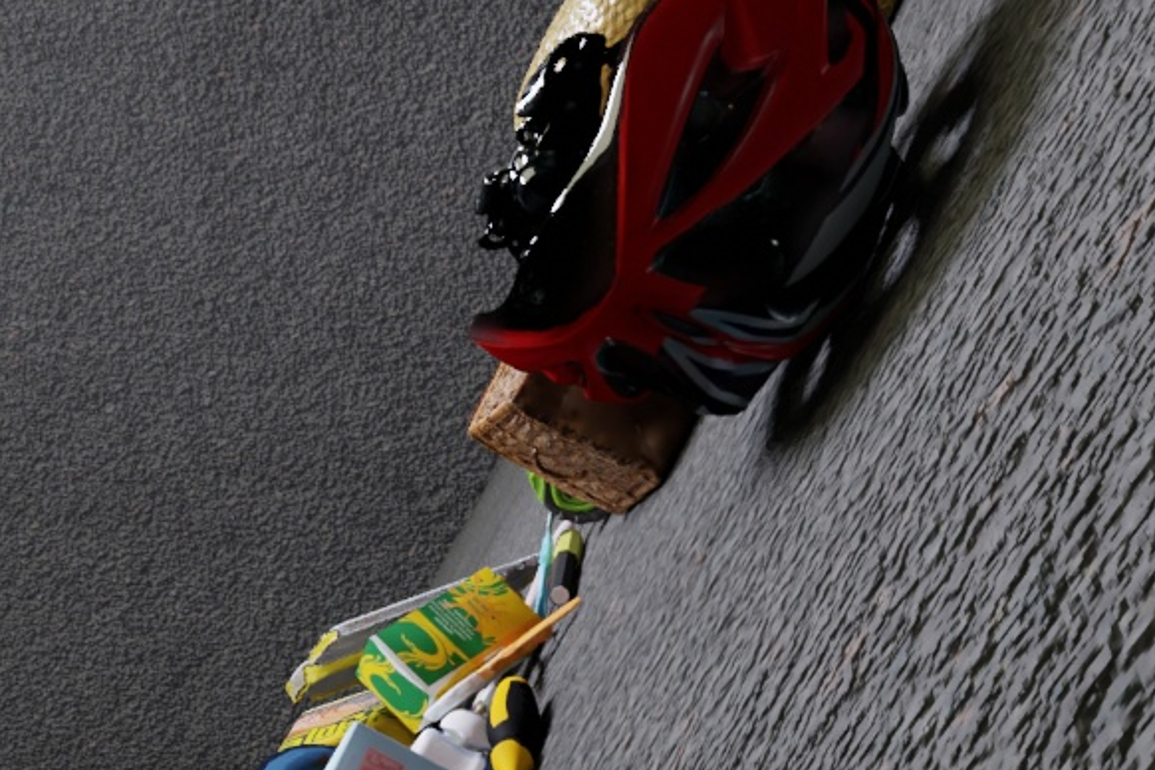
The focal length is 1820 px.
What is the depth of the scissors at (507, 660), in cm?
115.5
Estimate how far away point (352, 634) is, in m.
1.388
